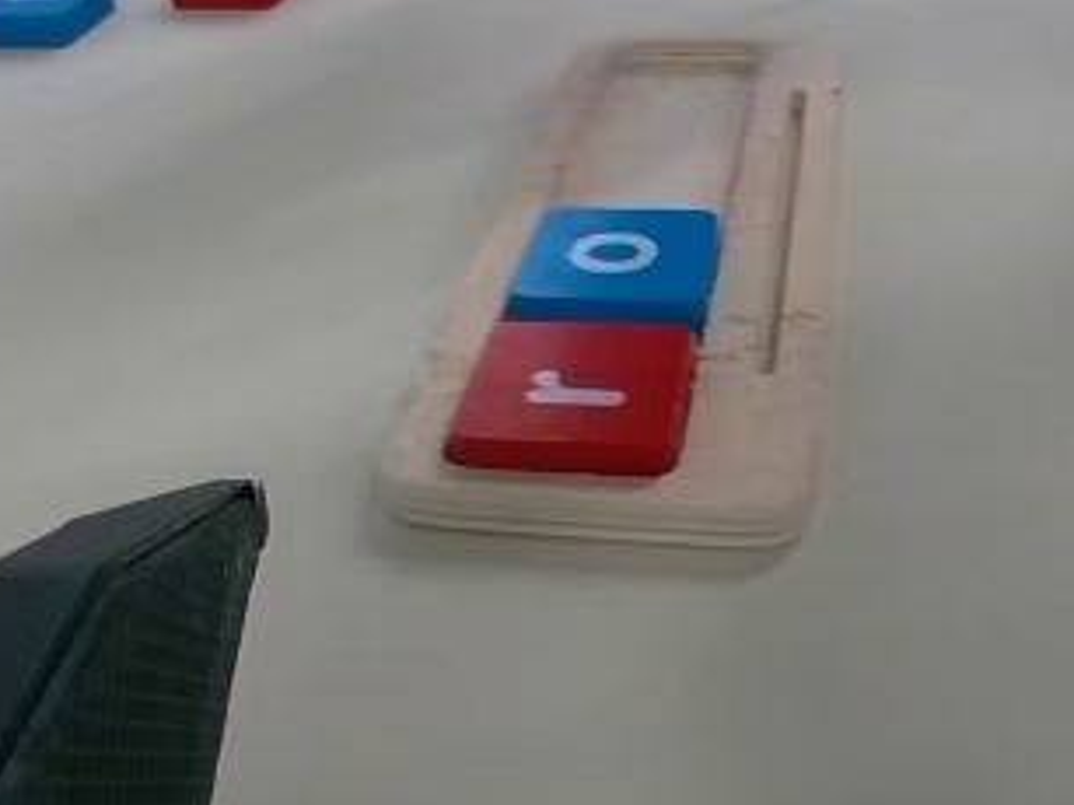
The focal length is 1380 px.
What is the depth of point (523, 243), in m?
0.226
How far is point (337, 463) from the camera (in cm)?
19.3
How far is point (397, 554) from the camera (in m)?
0.177
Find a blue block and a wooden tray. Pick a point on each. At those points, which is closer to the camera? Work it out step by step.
Blue block: pixel (599, 260), depth ≈ 21.3 cm
Wooden tray: pixel (729, 127), depth ≈ 26.4 cm
Compare the depths: 21.3 < 26.4
Closer: blue block
